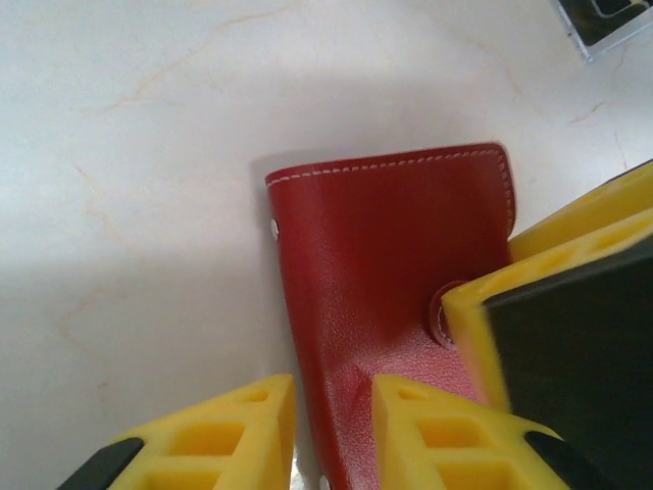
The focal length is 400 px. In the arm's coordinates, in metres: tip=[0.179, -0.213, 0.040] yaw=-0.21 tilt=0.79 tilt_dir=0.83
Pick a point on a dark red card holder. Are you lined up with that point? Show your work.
Dark red card holder: pixel (384, 230)
Spot straight below the gripper: (308, 386)
Error right in the picture ≈ 0.020 m
Error up in the picture ≈ 0.043 m
Picture right, in the arm's axes = (cos(yaw), sin(yaw)) = (cos(-0.21), sin(-0.21)) = (0.978, -0.208)
Picture up, in the arm's axes = (-sin(yaw), cos(yaw)) = (0.208, 0.978)
Move = error right * picture right + error up * picture up = 0.020 * (0.978, -0.208) + 0.043 * (0.208, 0.978) = (0.029, 0.038) m
Goal = tip + move = (0.179, -0.213) + (0.029, 0.038) = (0.208, -0.175) m
Distance to move = sqrt(0.029^2 + 0.038^2) = 0.048 m
Lined up (within 0.02 m)? 0.048 >= 0.02, so no
